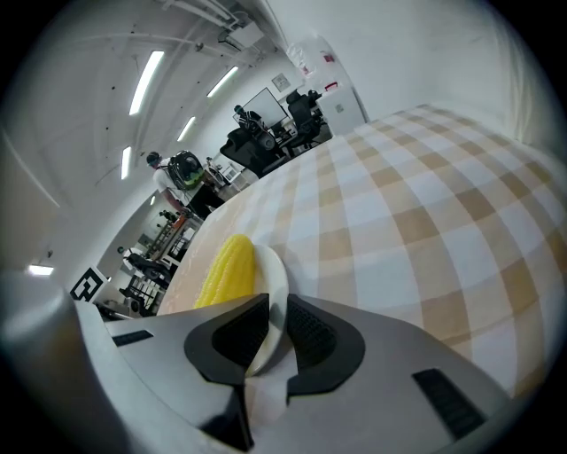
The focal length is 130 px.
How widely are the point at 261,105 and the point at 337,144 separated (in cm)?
316.6

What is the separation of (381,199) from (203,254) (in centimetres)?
35.4

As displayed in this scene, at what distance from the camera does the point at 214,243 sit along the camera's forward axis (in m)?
0.289

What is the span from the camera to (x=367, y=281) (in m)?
0.083

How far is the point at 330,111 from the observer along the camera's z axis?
0.774m

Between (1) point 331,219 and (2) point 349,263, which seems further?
(1) point 331,219

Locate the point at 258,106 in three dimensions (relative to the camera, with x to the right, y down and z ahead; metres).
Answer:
(-0.490, -2.556, 2.255)

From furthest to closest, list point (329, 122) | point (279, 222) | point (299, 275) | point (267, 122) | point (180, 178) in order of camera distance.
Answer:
point (267, 122)
point (180, 178)
point (329, 122)
point (279, 222)
point (299, 275)

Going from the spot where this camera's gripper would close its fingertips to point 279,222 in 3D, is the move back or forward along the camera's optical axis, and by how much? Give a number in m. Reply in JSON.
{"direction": "forward", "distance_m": 0.085}

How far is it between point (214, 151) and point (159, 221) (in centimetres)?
300.5

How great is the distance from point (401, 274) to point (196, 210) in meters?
1.807

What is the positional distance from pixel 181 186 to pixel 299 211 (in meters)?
1.588

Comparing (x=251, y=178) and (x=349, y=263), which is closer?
(x=349, y=263)

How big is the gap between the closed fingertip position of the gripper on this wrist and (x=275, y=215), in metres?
0.126

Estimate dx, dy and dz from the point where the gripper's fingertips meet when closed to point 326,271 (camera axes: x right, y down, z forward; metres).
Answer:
(0.046, -0.014, 0.001)

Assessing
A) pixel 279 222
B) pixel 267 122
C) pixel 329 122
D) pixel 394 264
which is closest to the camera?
pixel 394 264

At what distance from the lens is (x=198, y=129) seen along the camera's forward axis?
3014 millimetres

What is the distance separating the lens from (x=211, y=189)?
5.150 feet

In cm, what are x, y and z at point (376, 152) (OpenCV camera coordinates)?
(14.0, -11.0, 15.7)

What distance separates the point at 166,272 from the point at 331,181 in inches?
83.75

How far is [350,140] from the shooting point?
0.722 ft

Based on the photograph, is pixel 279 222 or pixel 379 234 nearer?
pixel 379 234

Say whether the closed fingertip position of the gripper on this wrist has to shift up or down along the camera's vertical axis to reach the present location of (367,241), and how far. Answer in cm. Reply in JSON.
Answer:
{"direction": "up", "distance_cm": 4.0}

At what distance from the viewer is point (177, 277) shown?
321 mm

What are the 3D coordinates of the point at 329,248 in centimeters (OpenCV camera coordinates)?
(4.5, 2.1, 11.9)

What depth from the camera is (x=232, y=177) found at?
10.229ft

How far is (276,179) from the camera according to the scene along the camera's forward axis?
29.8cm
